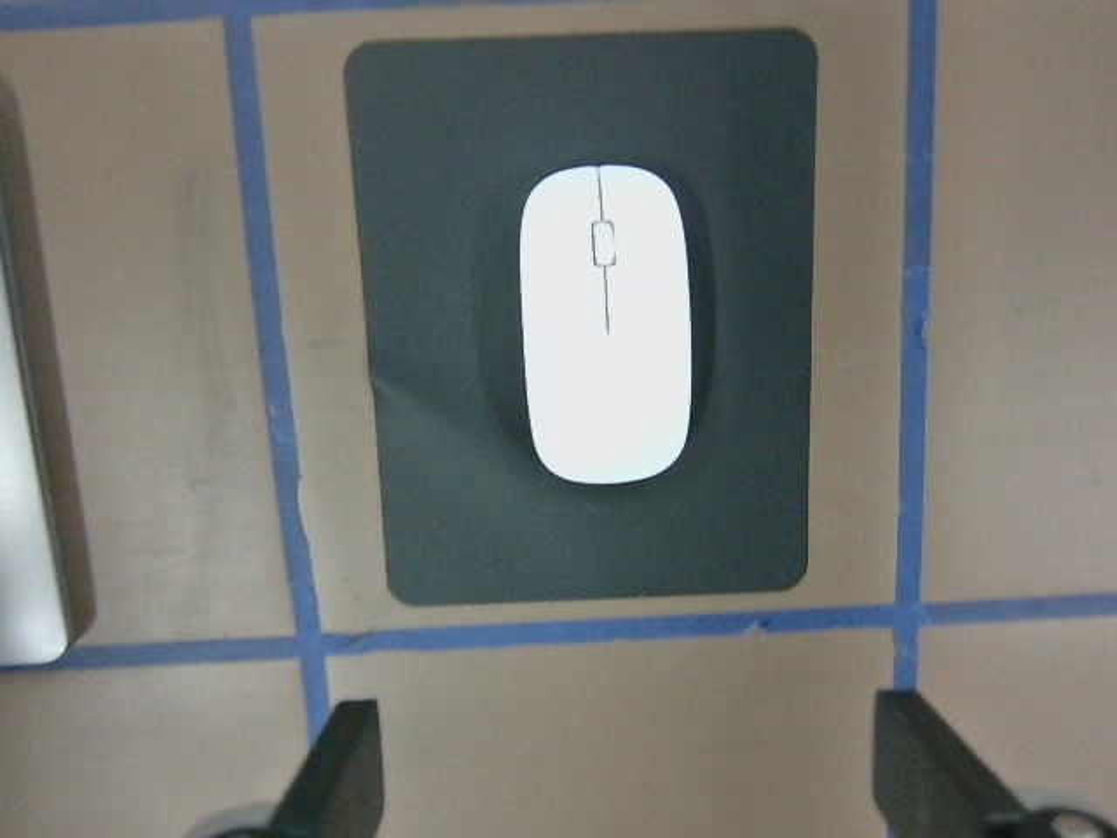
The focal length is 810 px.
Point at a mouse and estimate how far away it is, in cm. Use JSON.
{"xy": [603, 243], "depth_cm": 28.6}
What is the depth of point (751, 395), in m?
0.31
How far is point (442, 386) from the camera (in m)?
0.31
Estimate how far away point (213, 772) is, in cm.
33.3
